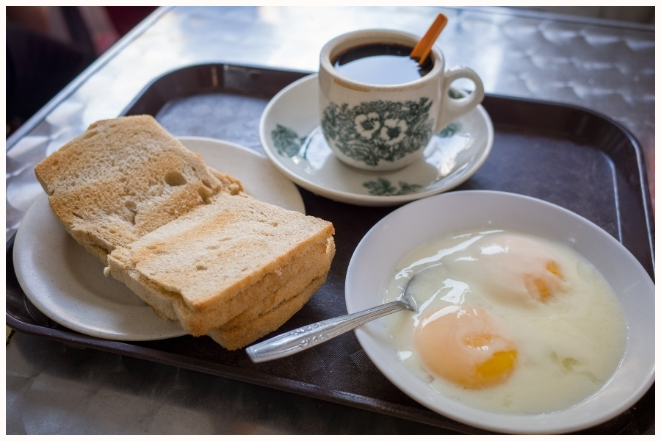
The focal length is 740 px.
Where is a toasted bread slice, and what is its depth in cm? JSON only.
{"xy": [222, 259], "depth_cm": 37.9}
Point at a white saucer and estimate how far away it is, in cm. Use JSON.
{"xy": [84, 276], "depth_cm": 40.9}
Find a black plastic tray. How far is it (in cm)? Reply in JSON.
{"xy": [513, 165], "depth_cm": 49.5}
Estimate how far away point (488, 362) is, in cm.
35.2
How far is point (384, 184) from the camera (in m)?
0.468
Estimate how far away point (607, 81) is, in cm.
60.4
